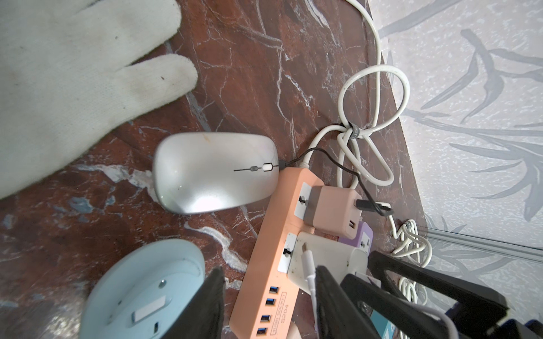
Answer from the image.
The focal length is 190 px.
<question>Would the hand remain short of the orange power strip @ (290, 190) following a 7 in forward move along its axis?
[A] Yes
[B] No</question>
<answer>[B]</answer>
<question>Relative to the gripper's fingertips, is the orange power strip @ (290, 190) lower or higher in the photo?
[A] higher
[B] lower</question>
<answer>[A]</answer>
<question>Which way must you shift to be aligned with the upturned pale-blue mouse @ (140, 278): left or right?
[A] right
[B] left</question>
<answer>[B]</answer>
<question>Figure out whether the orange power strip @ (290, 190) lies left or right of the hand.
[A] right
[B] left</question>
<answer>[A]</answer>
